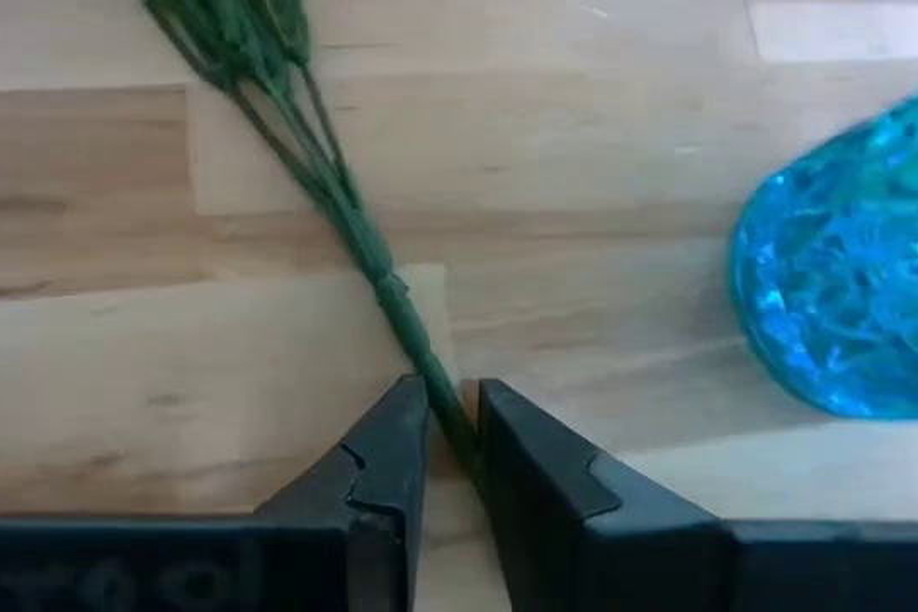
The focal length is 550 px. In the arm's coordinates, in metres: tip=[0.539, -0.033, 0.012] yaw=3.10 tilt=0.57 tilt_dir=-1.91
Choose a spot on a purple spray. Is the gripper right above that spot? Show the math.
Purple spray: at (369, 255)
Going straight down, the gripper lands at: (458, 406)
Offset right in the image ≈ -0.018 m
Offset up in the image ≈ 0.029 m
Image right, in the arm's axes = (cos(yaw), sin(yaw)) = (cos(3.10), sin(3.10)) = (-0.999, 0.042)
Image up, in the arm's axes = (-sin(yaw), cos(yaw)) = (-0.042, -0.999)
Move = offset right × image right + offset up × image up = -0.018 × (-0.999, 0.042) + 0.029 × (-0.042, -0.999) = (0.017, -0.030) m
Goal = tip + move = (0.539, -0.033) + (0.017, -0.030) = (0.556, -0.063) m
Length of the move = √(0.017² + (-0.030)²) = 0.034 m
Lined up (within 0.02 m)? 0.034 ≥ 0.02, so no
